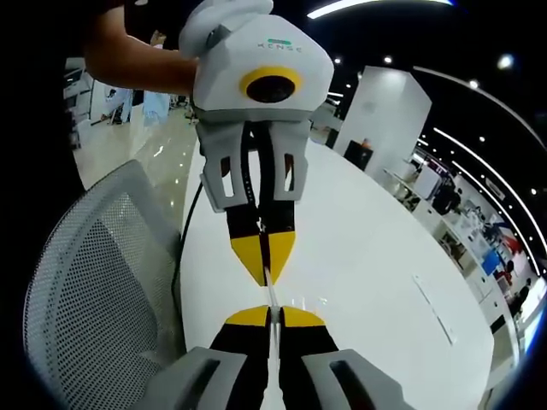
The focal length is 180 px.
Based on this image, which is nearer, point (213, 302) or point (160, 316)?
point (160, 316)

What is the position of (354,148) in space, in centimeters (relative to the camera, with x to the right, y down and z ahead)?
(120.7, -108.0, 238.4)

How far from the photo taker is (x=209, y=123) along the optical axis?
0.102 meters

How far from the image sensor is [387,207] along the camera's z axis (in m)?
0.811

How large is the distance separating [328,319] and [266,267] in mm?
199

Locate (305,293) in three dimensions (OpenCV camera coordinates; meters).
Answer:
(0.054, 0.127, 0.291)

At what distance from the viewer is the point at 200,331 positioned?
189mm

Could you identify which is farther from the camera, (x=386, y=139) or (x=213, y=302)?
(x=386, y=139)

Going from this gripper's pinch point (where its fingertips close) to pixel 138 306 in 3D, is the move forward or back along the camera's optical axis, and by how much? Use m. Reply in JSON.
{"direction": "forward", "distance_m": 0.027}

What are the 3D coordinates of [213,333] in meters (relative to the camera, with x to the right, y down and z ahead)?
(-0.079, 0.149, 0.194)

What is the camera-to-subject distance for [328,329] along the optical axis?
0.798 feet

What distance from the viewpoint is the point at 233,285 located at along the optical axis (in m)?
0.263

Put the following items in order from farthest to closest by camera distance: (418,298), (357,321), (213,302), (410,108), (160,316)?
1. (410,108)
2. (418,298)
3. (357,321)
4. (213,302)
5. (160,316)

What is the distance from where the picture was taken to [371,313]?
0.285 m

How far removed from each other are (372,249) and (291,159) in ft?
1.475

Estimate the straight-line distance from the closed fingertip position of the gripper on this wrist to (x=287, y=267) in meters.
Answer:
0.202

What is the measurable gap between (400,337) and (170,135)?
414.7 cm

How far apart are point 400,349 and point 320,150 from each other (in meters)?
1.399

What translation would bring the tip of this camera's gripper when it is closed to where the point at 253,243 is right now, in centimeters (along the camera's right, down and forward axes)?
(-2.7, -3.8, 0.6)

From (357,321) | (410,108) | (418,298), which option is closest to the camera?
(357,321)

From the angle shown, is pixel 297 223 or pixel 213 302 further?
pixel 297 223

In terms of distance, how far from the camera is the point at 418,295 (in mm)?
355

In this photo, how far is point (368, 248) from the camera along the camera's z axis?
1.509ft

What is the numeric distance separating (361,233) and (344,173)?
0.614 m

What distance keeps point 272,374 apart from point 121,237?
267mm

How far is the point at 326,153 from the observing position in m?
1.372

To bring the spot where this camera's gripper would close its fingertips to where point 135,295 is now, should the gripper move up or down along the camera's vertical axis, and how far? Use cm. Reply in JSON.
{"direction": "down", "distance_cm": 3.8}
